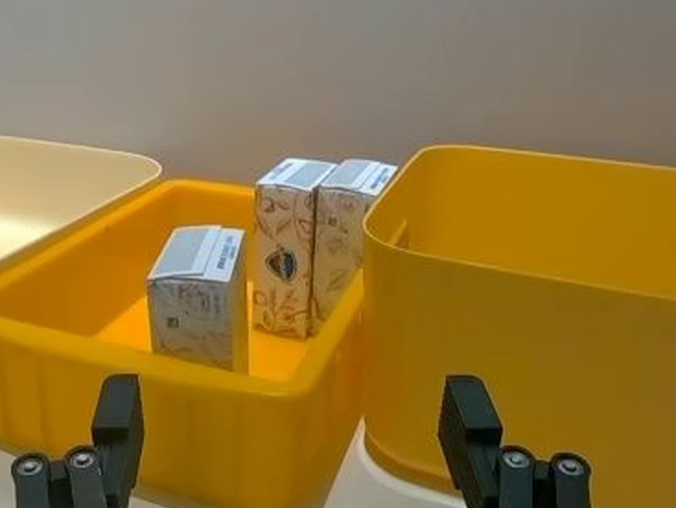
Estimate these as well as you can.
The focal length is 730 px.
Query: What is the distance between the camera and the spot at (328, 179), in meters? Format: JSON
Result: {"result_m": 0.428}
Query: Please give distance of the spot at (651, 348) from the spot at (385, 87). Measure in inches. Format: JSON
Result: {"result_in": 10.5}
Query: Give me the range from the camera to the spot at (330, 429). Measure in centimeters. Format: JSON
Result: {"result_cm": 34.3}
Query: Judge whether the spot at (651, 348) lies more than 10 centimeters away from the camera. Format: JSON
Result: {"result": true}
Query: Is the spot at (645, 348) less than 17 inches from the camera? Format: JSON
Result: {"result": true}
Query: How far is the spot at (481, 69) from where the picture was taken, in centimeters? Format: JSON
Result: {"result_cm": 46.6}
